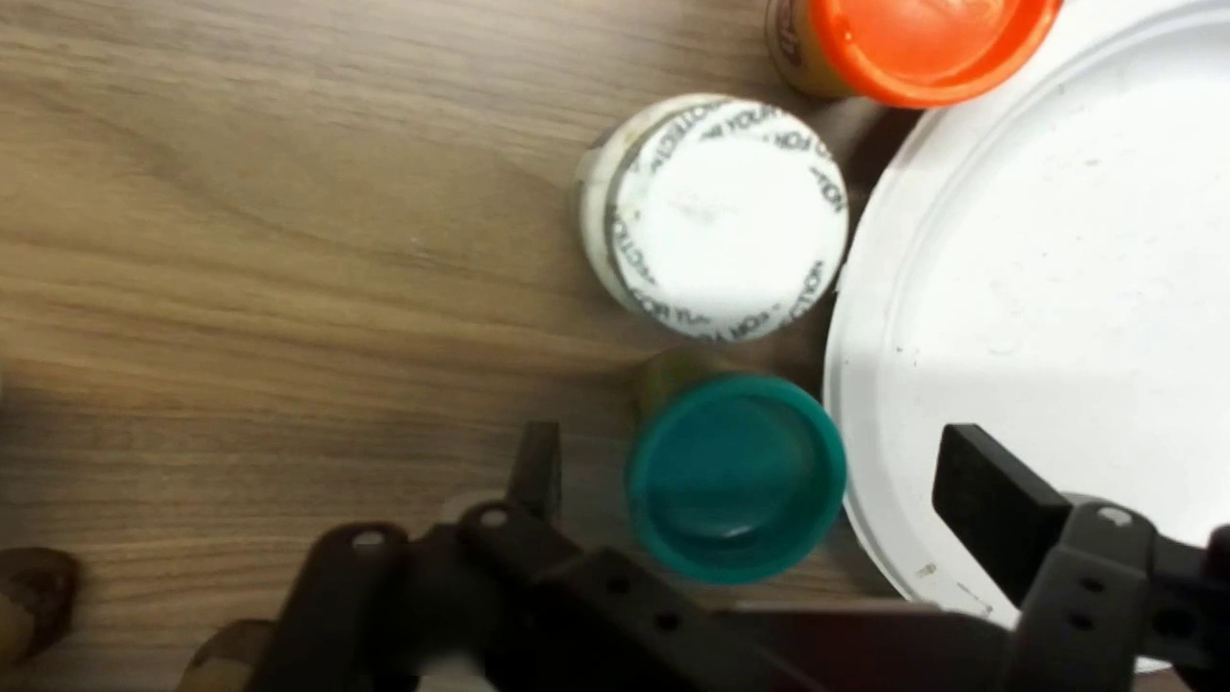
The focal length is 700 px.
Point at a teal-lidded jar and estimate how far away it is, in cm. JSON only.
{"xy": [734, 479], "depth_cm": 16.3}
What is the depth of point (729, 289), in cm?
11.6
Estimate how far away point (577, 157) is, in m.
0.189
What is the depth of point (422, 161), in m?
0.186
